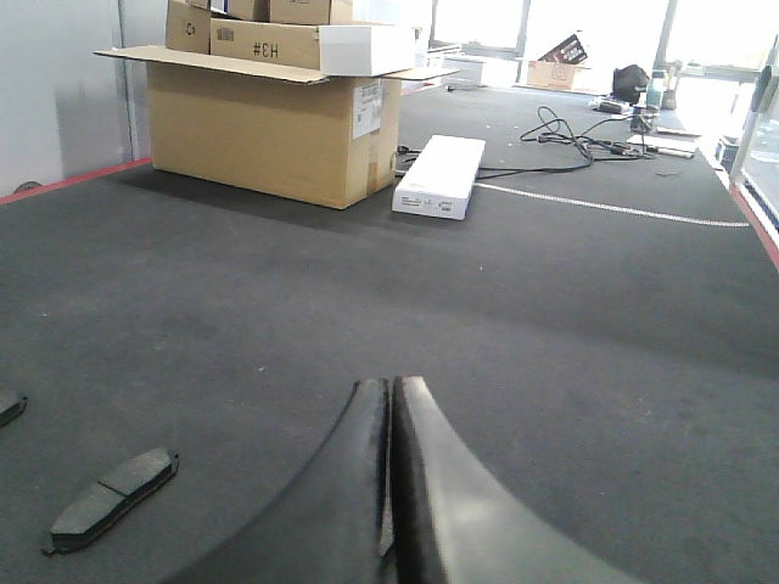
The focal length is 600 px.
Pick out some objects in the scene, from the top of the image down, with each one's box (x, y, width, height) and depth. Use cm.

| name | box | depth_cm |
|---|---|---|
| small brown cardboard box | [166, 0, 45, 55] | 119.0 |
| small brown cardboard box | [211, 18, 109, 51] | 110.7 |
| white cardboard box | [319, 24, 96, 53] | 97.1 |
| large brown cardboard box | [96, 46, 356, 163] | 111.8 |
| black cable | [398, 106, 253, 74] | 216.0 |
| long white box | [392, 135, 94, 85] | 119.5 |
| dark gray plastic object | [41, 448, 138, 107] | 44.2 |

